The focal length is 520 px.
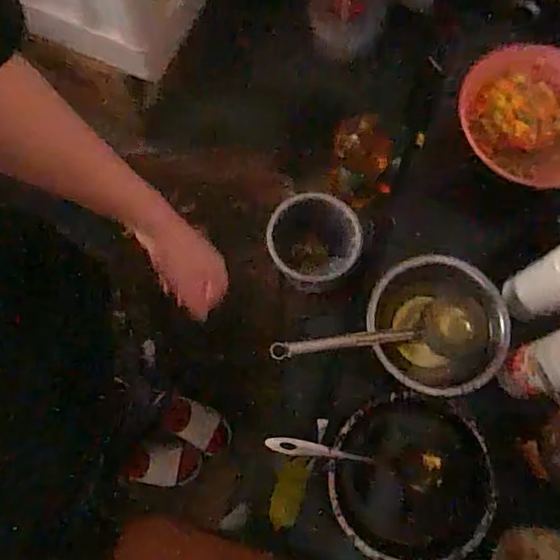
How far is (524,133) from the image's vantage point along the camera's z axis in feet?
2.674

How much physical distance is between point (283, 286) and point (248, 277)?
0.094 meters

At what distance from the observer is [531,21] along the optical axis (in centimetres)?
116.0

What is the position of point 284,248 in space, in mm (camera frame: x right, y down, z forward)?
(13, -79, 1338)

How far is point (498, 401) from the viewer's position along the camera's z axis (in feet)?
2.297

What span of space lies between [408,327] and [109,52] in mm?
957

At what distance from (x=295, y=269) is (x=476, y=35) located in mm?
696

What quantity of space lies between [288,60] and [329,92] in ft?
0.428

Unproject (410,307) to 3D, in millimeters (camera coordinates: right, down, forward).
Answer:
(194, 41, 771)

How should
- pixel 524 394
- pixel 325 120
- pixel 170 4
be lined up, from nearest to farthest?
pixel 524 394, pixel 170 4, pixel 325 120

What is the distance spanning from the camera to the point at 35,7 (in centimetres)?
120.5

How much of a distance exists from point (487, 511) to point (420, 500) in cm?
8.8

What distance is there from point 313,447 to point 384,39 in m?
1.023

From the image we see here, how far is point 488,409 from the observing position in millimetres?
705

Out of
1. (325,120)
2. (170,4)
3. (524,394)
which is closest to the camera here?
(524,394)

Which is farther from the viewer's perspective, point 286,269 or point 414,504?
point 286,269

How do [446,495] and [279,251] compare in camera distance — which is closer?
[446,495]

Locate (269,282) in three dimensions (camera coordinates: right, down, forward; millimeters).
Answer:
(-26, 7, 1319)

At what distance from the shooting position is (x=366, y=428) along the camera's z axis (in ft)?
2.453

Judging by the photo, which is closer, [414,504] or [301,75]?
[414,504]

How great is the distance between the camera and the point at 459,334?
73.9cm

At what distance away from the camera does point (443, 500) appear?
2.304ft

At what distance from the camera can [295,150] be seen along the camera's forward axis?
1.348 metres
